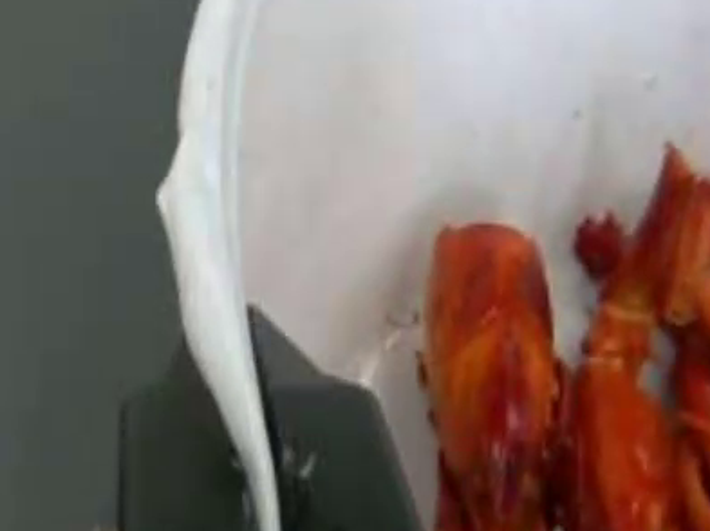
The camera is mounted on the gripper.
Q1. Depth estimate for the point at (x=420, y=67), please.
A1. 19.6 centimetres

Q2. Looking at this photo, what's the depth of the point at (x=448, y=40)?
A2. 19.7 centimetres

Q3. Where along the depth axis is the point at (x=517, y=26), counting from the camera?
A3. 20.3 centimetres

